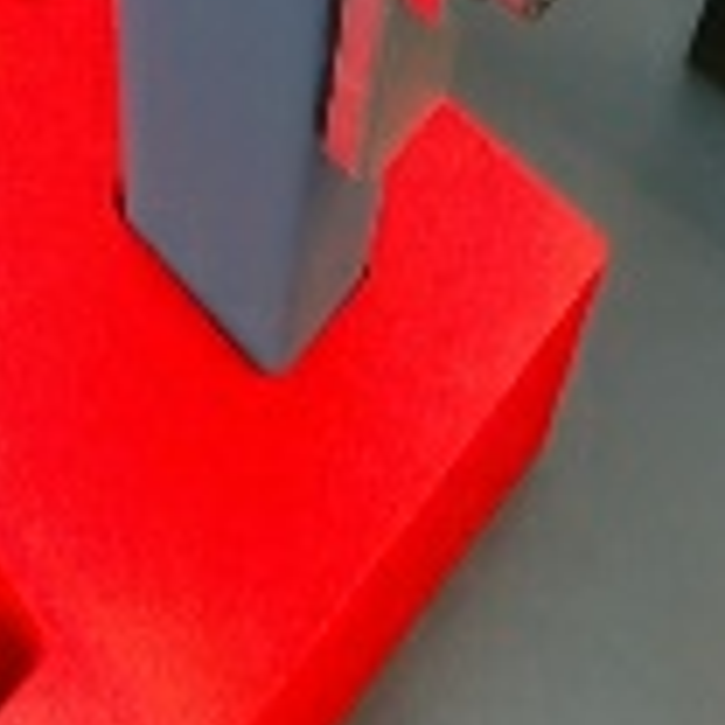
Along the camera's viewing axis, the point at <665, 352> is 9.6 inches out.
Comparing the point at <393, 449> with the point at <693, 240>, the object at greater depth is the point at <693, 240>.
The camera is separated from the point at <226, 603> by 6.3 inches.
Between the point at <686, 324> and the point at <142, 463>, the one closer to the camera is the point at <142, 463>.
As the crow flies, the point at <693, 240> to the point at <226, 603> is 5.6 inches.
distance from the point at <665, 352> to the point at <686, 324> is roughly 0.3 inches
